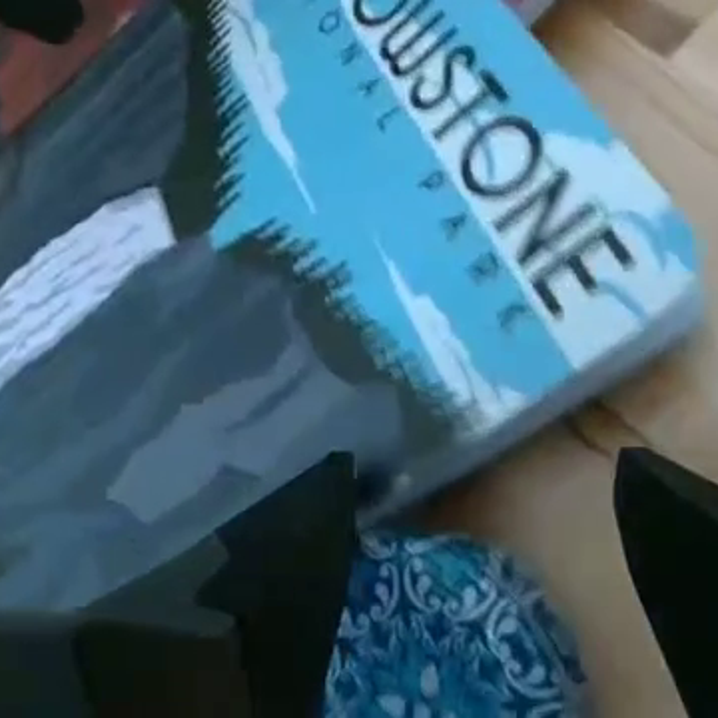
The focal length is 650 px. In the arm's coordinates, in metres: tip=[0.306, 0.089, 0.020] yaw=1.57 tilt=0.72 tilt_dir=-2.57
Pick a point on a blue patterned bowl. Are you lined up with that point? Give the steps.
Blue patterned bowl: at (431, 629)
Spot straight below the gripper: (536, 480)
Gap right in the picture ≈ -0.006 m
Gap up in the picture ≈ -0.024 m
Picture right, in the arm's axes = (cos(yaw), sin(yaw)) = (cos(1.57), sin(1.57)) = (0.001, 1.000)
Picture up, in the arm's axes = (-sin(yaw), cos(yaw)) = (-1.000, 0.001)
Move = gap right × picture right + gap up × picture up = -0.006 × (0.001, 1.000) + (-0.024) × (-1.000, 0.001) = (0.024, -0.006) m
Target = tip + move = (0.306, 0.089) + (0.024, -0.006) = (0.330, 0.083) m
Distance to move = √(0.024² + (-0.006)²) = 0.025 m
Lined up (within 0.02 m)? 0.025 ≥ 0.02, so no
